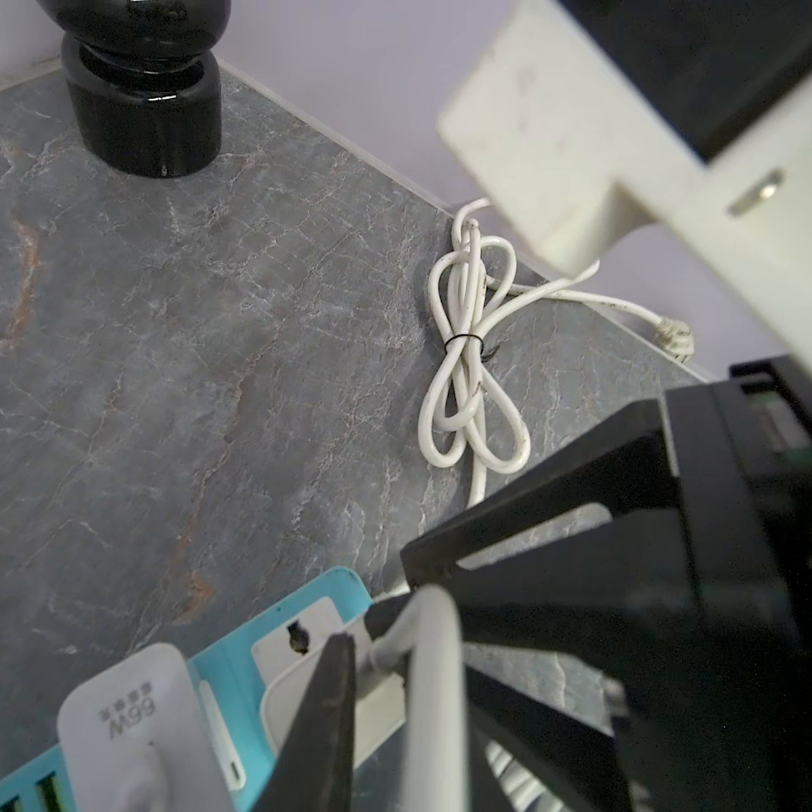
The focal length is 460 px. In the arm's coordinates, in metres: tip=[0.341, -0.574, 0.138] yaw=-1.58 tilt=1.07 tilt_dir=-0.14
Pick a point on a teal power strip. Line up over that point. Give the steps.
Teal power strip: pixel (37, 785)
Where the gripper would land: (300, 690)
Offset right in the picture: about -0.082 m
Offset up in the picture: about -0.026 m
Picture right, in the arm's axes = (cos(yaw), sin(yaw)) = (cos(-1.58), sin(-1.58)) = (-0.009, -1.000)
Picture up, in the arm's axes = (-sin(yaw), cos(yaw)) = (1.000, -0.009)
Move = offset right * picture right + offset up * picture up = -0.082 * (-0.009, -1.000) + (-0.026) * (1.000, -0.009) = (-0.025, 0.082) m
Goal = tip + move = (0.341, -0.574) + (-0.025, 0.082) = (0.316, -0.492) m
Length of the move = sqrt((-0.025)^2 + 0.082^2) = 0.086 m
Lined up before moving (within 0.02 m)? 0.086 >= 0.02, so no
